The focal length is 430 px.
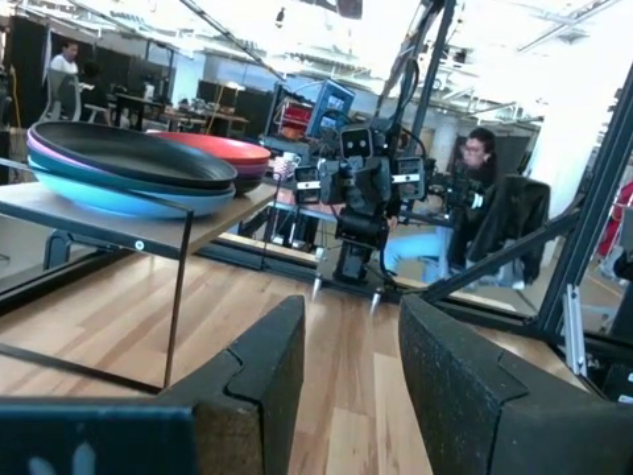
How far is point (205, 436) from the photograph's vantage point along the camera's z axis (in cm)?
3.5

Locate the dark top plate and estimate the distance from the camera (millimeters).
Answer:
(147,157), 492 millimeters

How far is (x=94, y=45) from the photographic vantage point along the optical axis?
4325 millimetres

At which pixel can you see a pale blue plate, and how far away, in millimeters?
(120,197), 351 millimeters

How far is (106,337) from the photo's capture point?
0.464 meters

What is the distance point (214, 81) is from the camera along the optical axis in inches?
180.84

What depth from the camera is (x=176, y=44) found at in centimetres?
450.0

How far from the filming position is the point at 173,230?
1.225ft

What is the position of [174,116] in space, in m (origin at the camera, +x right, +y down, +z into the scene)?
(-1.553, -1.320, 4.682)

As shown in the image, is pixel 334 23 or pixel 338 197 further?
pixel 334 23

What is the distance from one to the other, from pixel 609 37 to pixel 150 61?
4.533 m

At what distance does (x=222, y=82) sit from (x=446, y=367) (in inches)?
193.08

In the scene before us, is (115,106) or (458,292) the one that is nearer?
(458,292)

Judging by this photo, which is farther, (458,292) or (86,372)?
(458,292)

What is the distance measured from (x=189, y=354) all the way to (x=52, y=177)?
0.228 meters

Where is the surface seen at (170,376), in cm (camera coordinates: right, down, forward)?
(-14.4, 13.8, 42.1)

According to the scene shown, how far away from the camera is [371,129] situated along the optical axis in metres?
0.603

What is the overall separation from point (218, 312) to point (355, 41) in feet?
13.408

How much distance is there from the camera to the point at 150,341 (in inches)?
18.71
